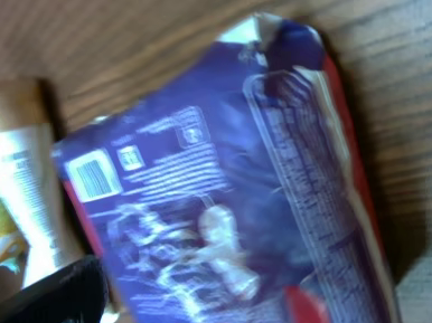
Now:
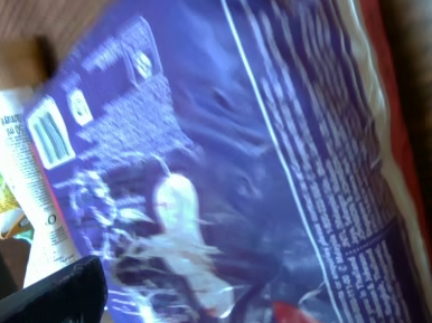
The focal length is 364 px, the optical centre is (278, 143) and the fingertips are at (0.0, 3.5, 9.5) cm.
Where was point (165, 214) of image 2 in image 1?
[208, 233]
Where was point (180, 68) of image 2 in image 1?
[220, 139]
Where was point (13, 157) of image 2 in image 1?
[20, 189]
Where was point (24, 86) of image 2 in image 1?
[30, 126]
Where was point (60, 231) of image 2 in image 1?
[63, 254]
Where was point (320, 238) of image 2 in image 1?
[312, 243]
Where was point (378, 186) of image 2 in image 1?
[346, 207]
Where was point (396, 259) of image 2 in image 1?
[358, 253]
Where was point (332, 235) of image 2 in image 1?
[319, 240]
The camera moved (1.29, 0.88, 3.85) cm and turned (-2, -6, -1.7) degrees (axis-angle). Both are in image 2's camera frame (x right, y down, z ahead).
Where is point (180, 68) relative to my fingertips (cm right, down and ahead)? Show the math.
Match in image 1: (220, 139)
Lens distortion: small
Without the rotation = (220, 139) rotated by (2, 6, 1.7) degrees = (259, 125)
Disparity in x = 259 - 180 = 79 px
Pixels from centre = 259 - 278 = -19 px
Depth = (focal length × move right - pixels from centre × move ahead) / disparity = (364 × 1.29 - (-19) × 3.85) / 79 = (469.56 - (-73.15)) / 79 = 542.71 / 79 = 6.9 cm
Right of the camera = (x - centre x) × depth / focal length = (180 - 278) × 6.9 / 364 = -1.9 cm
Down from the camera = (y - centre y) × depth / focal length = (68 - 143) × 6.9 / 364 = -1.4 cm
Offset = (right, down, depth) - fingertips = (-1.9, -1.4, 6.9) - (0.0, 3.5, 9.5) = (-1.9, -4.9, -2.6) cm
If I closed now, would that point be between the fingertips? no
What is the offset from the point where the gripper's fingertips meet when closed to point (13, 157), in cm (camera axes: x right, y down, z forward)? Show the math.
Match in image 1: (20, 189)
Lens distortion: small
Without the rotation = (20, 189) rotated by (2, 6, 1.7) degrees = (73, 167)
Disparity in x = 73 - 13 = 60 px
Pixels from centre = 73 - 278 = -205 px
Depth = (focal length × move right - pixels from centre × move ahead) / disparity = (364 × 1.29 - (-205) × 3.85) / 60 = (469.56 - (-789.25)) / 60 = 1258.81 / 60 = 21.0 cm
Right of the camera ≈ -15.5 cm
Down from the camera ≈ 0.8 cm
Offset = (right, down, depth) - fingertips = (-15.5, 0.8, 21.0) - (0.0, 3.5, 9.5) = (-15.5, -2.7, 11.5) cm
If I closed now, would that point be between the fingertips? no
